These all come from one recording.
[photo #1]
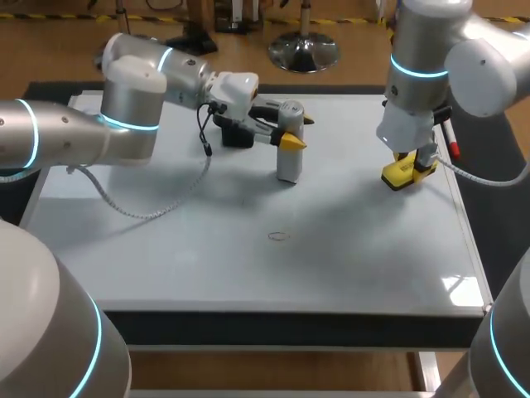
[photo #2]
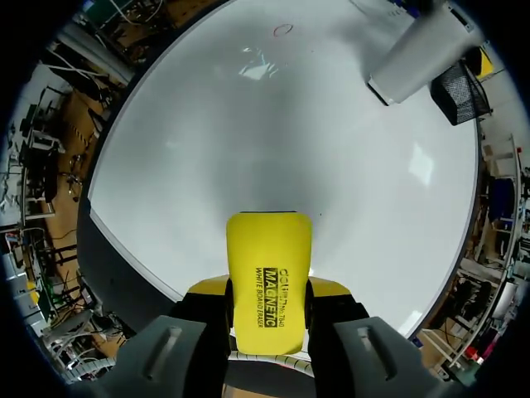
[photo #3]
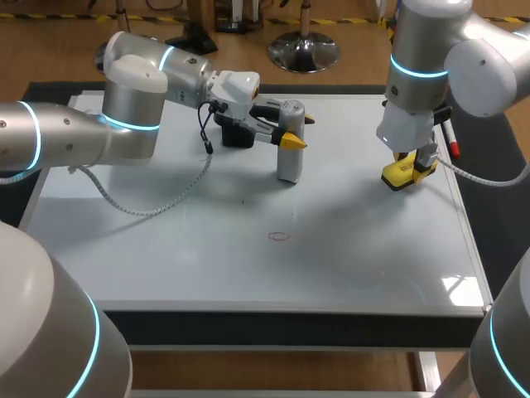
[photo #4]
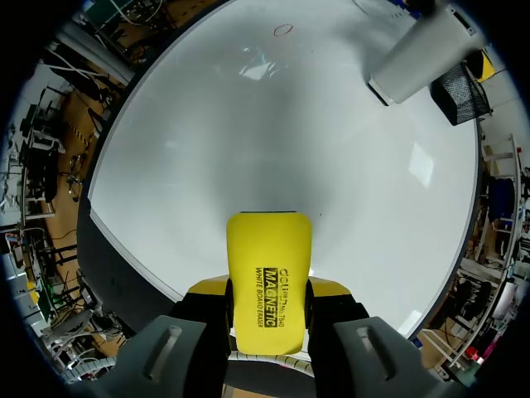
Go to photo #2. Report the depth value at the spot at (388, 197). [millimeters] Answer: Roughly 155 mm from the viewpoint.
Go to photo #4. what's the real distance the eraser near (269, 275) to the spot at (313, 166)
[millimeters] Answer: It's about 109 mm.
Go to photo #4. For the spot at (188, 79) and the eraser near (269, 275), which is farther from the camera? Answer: It's the spot at (188, 79).
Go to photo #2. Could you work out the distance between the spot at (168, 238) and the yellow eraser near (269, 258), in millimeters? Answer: Estimated: 134 mm.
